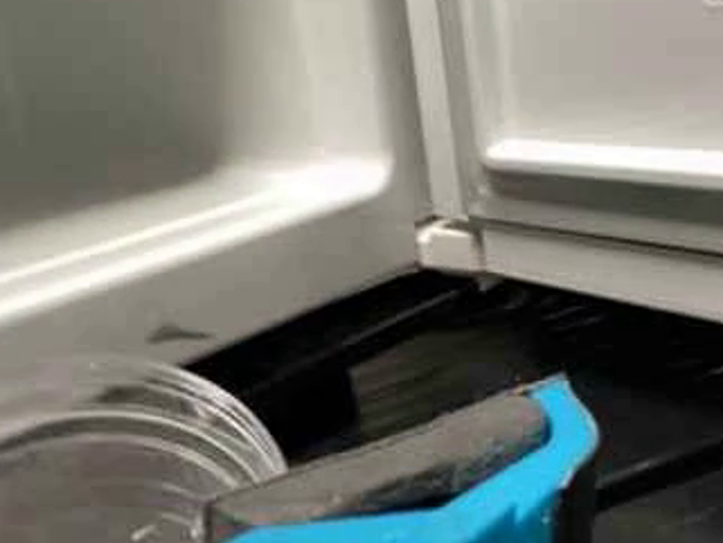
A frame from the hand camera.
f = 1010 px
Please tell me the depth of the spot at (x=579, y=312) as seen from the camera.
I'd say 400 millimetres.
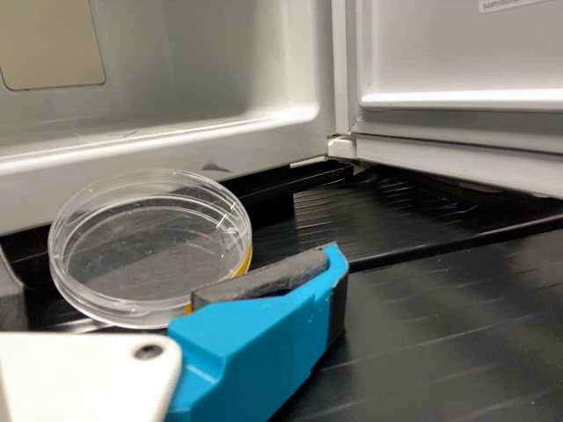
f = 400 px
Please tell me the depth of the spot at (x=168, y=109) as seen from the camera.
I'd say 498 millimetres.
